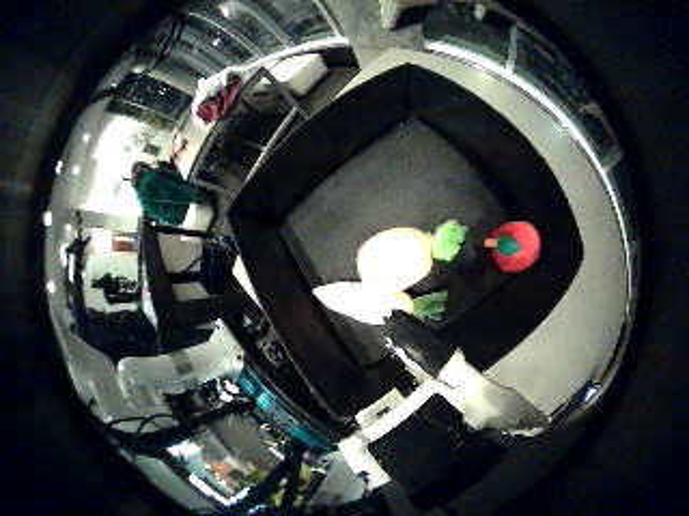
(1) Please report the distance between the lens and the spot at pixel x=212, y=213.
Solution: I'd estimate 151.6 cm.
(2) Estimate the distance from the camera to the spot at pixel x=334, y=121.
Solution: Somewhere near 20.8 cm.
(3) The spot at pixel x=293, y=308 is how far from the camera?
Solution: Roughly 24.9 cm from the viewpoint.
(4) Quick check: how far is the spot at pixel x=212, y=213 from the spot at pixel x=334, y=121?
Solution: About 199.6 cm.
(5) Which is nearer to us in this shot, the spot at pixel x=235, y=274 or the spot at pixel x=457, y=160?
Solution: It looks like the spot at pixel x=457, y=160 is nearer.
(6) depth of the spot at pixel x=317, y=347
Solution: Looks like 23.4 cm.
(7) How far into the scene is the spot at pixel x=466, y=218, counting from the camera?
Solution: It's about 22.6 cm away.
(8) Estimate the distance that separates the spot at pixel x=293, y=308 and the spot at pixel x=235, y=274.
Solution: It comes to 29.3 cm.
